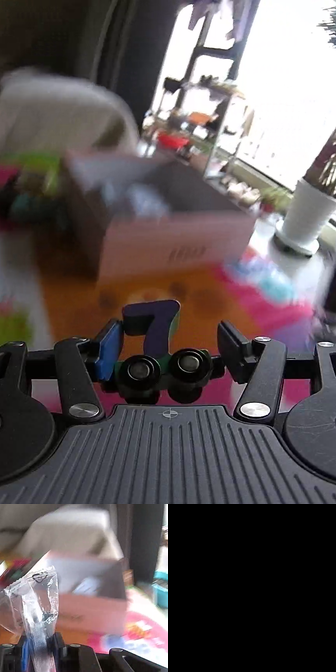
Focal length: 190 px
Measure the teal basin at <166, 592> to point <94, 668>, straight line.
About 138.4 centimetres.
What depth would a depth sensor at the camera report for the teal basin at <166, 592>?
About 131.8 centimetres.
How far does the camera sit from point <33, 511>?
About 114.5 centimetres.
